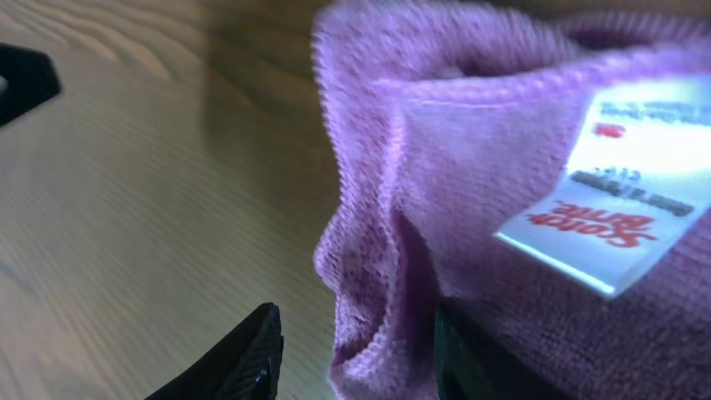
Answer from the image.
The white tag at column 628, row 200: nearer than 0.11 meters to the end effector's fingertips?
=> yes
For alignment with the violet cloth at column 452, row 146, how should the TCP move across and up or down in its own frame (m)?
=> 0.03 meters to the right / 0.04 meters up
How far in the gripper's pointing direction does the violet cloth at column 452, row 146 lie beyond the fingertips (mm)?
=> approx. 35 millimeters
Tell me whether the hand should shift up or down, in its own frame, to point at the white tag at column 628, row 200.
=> up
